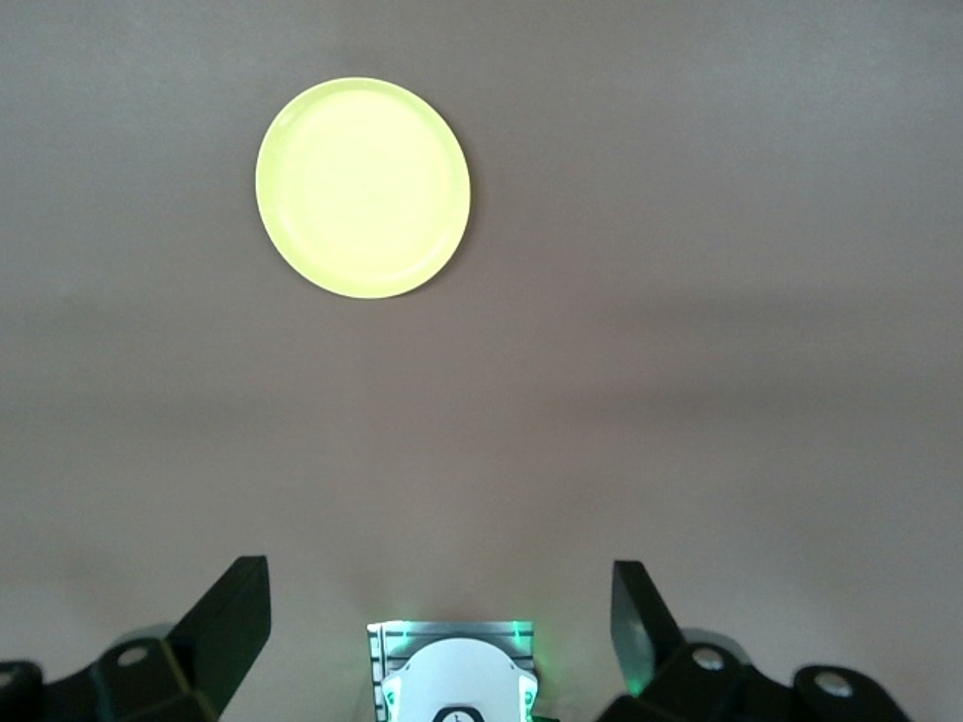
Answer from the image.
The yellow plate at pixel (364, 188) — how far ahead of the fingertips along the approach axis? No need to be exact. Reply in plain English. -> Looks like 372 mm.
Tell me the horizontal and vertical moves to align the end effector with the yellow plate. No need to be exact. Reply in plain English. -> 92 mm left and 172 mm up.
